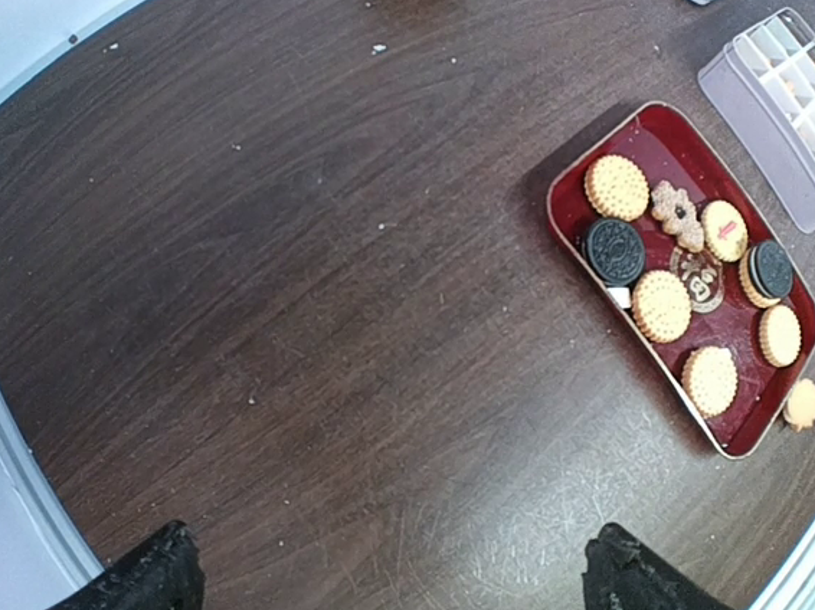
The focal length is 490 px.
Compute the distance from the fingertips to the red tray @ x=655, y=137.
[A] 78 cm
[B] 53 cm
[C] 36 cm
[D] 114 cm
C
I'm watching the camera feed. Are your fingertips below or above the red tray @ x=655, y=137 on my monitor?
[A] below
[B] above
A
